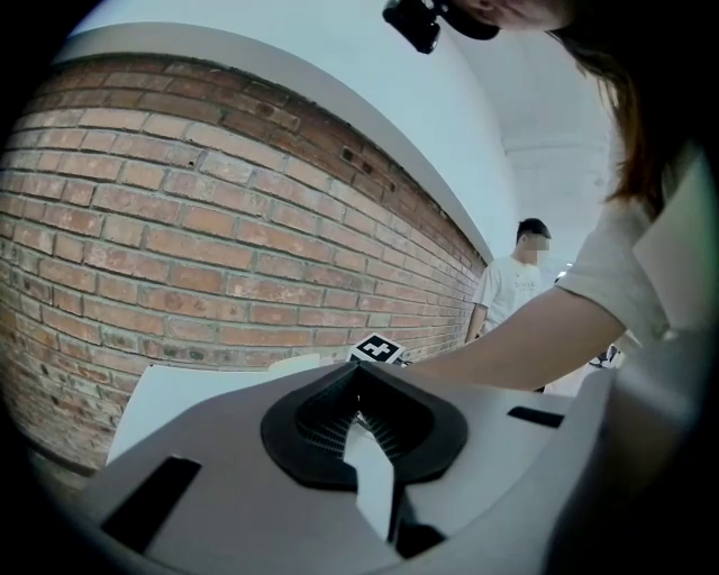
Compute the norm of the vector from pixel <413, 222> to pixel <451, 204>.
[a] 27 centimeters
[b] 12 centimeters
[c] 8 centimeters
[d] 18 centimeters
Answer: d
Which is nearer in depth, pixel <413, 222> or pixel <340, 268>?
[a] pixel <413, 222>
[b] pixel <340, 268>
Answer: b
Is the distance from the camera to pixel <451, 204> greater than the distance to pixel <478, 224>?
[a] No
[b] Yes
Answer: a
Give the range difference of pixel <411, 344> relative to pixel <388, 184>.
[a] 15 centimeters
[b] 26 centimeters
Answer: b
Compute the depth of pixel <343, 288> in camera coordinates.
[a] 180 centimeters
[b] 94 centimeters
[c] 49 centimeters
[d] 347 centimeters
Answer: c
